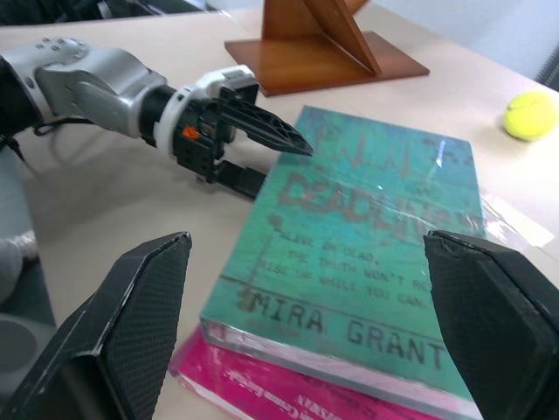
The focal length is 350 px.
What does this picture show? It shows a robot gripper beside a green book that rests on a pink one on a pale table.
For this image, determine the depth of point 228,36. (Unit: centimeters) 56.6
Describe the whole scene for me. Two books are stacked on a light tabletop, a green one on top of a pink one, both with shiny covers or wrapping. A robot arm with a black gripper reaches in from the left, next to the green book, and two dark gripper fingers show at the bottom of the view. Behind the books are a brown wooden stand and a yellow-green ball.
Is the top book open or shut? It is shut.
